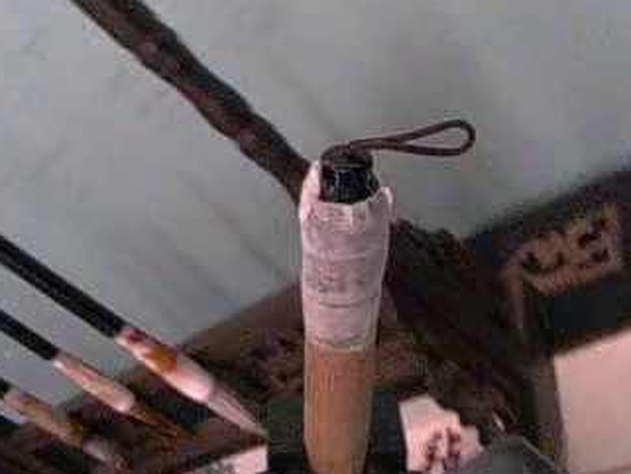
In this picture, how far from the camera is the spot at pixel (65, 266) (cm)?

49.4 centimetres

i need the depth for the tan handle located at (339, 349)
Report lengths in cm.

14.2 centimetres

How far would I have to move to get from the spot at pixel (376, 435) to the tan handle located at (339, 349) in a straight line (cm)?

2.8 centimetres

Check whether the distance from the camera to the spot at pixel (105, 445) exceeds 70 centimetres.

no

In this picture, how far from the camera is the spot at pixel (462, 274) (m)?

0.298 metres

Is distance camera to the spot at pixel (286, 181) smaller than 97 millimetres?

no

